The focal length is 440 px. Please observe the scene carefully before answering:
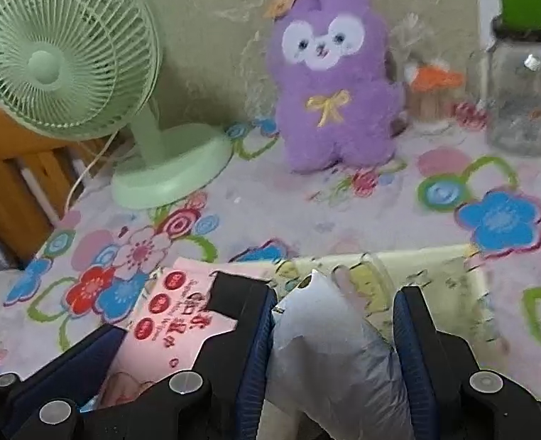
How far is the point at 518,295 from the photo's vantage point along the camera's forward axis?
0.29 m

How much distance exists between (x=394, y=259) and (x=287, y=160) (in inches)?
11.18

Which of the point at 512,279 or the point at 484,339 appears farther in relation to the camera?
the point at 512,279

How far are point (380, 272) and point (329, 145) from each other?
0.25 m

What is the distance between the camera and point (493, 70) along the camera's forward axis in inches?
14.78

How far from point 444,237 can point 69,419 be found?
0.34 meters

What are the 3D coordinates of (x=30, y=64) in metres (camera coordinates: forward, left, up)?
(0.353, 0.233, 0.140)

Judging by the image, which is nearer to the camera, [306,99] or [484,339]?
[484,339]

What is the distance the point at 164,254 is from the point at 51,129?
0.18m

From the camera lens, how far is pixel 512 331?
26.5cm

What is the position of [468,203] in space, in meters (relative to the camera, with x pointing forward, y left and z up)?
(0.376, -0.182, 0.014)

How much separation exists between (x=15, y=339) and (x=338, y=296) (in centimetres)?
42.3

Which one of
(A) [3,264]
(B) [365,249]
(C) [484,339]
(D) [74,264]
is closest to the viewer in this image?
(C) [484,339]

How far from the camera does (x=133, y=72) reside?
1.274ft

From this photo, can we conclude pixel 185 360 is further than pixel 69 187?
No

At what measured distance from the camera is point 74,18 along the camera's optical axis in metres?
0.33

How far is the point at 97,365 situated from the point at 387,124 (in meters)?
0.39

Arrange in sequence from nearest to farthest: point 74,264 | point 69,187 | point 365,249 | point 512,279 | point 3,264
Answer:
point 512,279 < point 365,249 < point 74,264 < point 69,187 < point 3,264

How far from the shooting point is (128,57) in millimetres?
373

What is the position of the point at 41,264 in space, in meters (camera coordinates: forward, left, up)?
(0.486, 0.284, -0.058)

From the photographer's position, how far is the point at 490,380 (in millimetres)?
73

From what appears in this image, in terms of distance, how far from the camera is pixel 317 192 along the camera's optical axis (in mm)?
451

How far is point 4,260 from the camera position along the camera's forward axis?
2.998 ft
